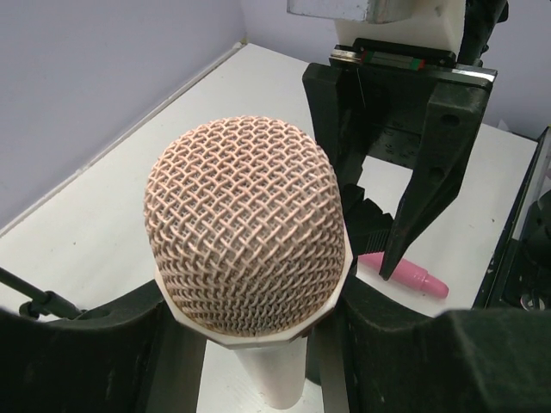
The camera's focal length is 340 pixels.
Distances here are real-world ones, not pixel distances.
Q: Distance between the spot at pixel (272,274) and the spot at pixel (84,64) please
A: 69 cm
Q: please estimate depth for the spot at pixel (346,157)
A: 21 cm
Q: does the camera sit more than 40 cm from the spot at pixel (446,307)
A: Yes
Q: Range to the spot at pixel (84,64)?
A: 60 cm
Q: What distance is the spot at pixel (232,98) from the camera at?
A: 77 cm
